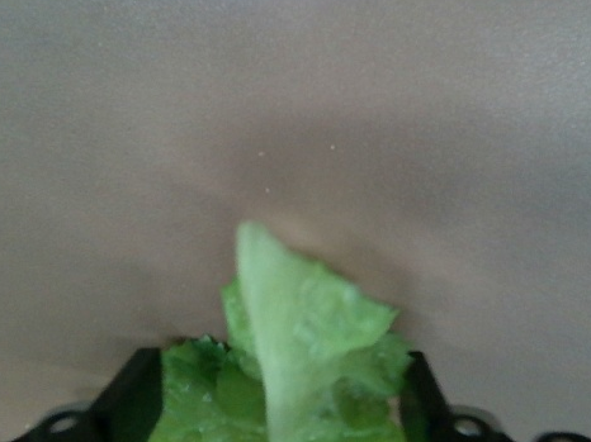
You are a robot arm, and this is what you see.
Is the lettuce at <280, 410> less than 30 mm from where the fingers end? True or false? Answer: False
